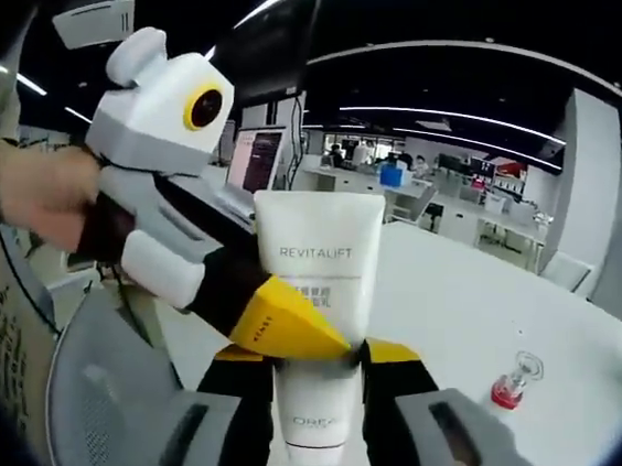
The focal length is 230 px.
How much extra distance from the camera does the point at (x=397, y=223) have compared with the point at (x=254, y=145)? Answer in a sentence. Relative to the point at (x=254, y=145), the point at (x=397, y=223) is further back by 0.479 meters.
which one closer to camera, the point at (x=418, y=281) or the point at (x=331, y=400)? Answer in a sentence. In this photo, of the point at (x=418, y=281) and the point at (x=331, y=400), the one closer to the camera is the point at (x=331, y=400).
I'd like to know the distance between the point at (x=254, y=145) and the point at (x=136, y=238). Answer in a sentence. The direct distance between the point at (x=254, y=145) and the point at (x=136, y=238) works out to 0.718 meters.
How far is the point at (x=420, y=208) away from the point at (x=478, y=147)? Answer in a sentence. Measured point to point, the point at (x=420, y=208) and the point at (x=478, y=147) are 4.349 meters apart.
Could you tell me how far apart the point at (x=418, y=281) and the point at (x=331, y=400) really are? Answer in a sentence. The direct distance between the point at (x=418, y=281) and the point at (x=331, y=400) works out to 0.595 meters.
